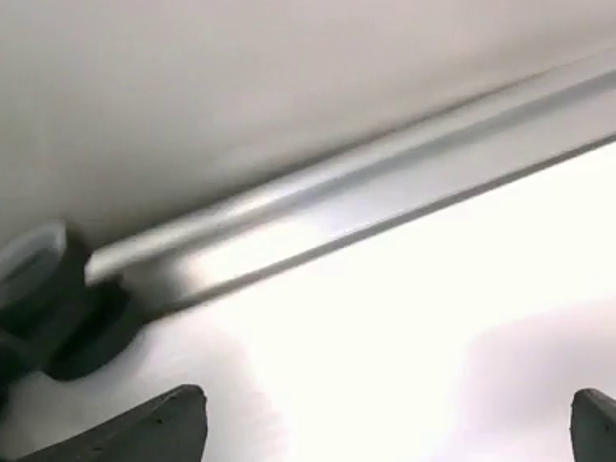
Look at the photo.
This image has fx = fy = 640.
What distance lies between the aluminium rail at pixel (444, 148) and the tips of the gripper? [inches] Format: JSON
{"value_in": 7.2}
